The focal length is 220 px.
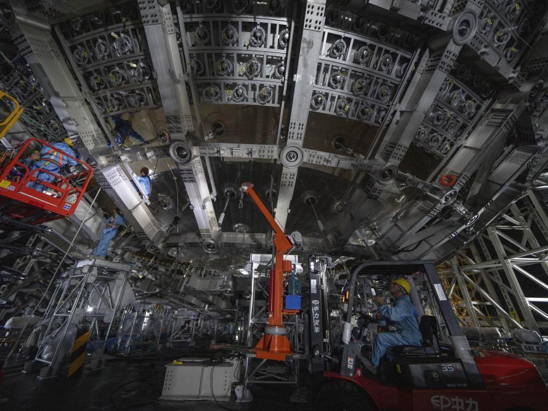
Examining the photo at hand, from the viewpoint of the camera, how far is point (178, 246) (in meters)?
9.03

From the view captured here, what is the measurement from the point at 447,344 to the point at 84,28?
38.7ft

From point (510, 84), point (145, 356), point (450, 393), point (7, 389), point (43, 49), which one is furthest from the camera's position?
point (145, 356)

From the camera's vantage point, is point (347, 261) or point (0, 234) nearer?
point (0, 234)

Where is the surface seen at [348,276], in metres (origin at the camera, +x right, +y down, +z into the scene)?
(3.21, 3.07, 9.58)

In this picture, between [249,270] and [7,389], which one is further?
[249,270]

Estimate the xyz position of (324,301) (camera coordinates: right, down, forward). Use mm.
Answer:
(1150, 2171, 5020)

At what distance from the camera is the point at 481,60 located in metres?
6.86

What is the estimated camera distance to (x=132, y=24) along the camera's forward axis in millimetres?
6304

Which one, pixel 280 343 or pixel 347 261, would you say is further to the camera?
pixel 347 261

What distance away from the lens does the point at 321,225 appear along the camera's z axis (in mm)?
8554

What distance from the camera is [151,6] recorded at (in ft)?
18.5

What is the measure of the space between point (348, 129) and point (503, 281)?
60.5 feet

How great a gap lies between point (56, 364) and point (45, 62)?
7959mm

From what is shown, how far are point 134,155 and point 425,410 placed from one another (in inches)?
348

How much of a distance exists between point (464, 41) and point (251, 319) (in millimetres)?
9580

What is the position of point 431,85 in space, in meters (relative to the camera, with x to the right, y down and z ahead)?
(4.69, -3.58, 6.60)

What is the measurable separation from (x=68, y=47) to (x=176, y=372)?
30.7ft

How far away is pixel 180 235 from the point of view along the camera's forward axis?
29.7ft

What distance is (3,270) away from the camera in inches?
264

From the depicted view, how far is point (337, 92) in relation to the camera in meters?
7.04

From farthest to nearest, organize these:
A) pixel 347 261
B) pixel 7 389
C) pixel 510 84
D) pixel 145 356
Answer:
pixel 347 261
pixel 145 356
pixel 510 84
pixel 7 389

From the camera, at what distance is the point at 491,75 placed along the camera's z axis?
288 inches
